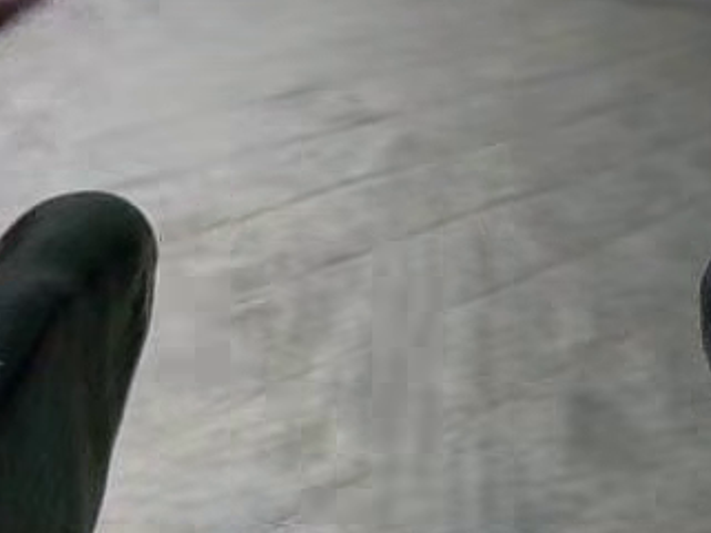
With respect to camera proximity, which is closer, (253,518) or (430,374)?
(253,518)

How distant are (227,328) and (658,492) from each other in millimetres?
317

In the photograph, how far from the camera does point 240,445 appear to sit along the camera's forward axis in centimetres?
57.5

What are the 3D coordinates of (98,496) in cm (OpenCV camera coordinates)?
(-2.7, 2.4, 9.6)

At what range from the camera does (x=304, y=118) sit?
0.931m

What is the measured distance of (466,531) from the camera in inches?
21.25

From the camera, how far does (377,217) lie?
797mm

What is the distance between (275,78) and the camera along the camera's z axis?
3.289ft

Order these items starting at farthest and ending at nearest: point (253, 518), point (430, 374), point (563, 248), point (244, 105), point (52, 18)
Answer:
point (52, 18) > point (244, 105) > point (563, 248) > point (430, 374) > point (253, 518)

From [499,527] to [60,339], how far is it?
504mm

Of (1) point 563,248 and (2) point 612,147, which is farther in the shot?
(2) point 612,147

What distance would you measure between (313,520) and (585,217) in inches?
16.97

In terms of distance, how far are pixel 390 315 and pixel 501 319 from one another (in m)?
0.088

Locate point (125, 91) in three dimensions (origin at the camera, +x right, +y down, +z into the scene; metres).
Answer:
(-0.245, -0.187, 0.942)

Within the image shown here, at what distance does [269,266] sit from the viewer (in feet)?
2.382

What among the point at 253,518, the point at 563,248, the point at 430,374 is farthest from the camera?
the point at 563,248

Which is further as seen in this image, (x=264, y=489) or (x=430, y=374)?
(x=430, y=374)

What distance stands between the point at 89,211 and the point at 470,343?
593 mm

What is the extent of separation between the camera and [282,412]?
23.65 inches

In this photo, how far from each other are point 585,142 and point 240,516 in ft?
1.969

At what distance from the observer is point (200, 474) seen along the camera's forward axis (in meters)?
0.554

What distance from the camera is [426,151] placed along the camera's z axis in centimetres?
90.1

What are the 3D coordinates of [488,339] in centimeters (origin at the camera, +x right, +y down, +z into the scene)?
(10.1, 5.5, 68.1)
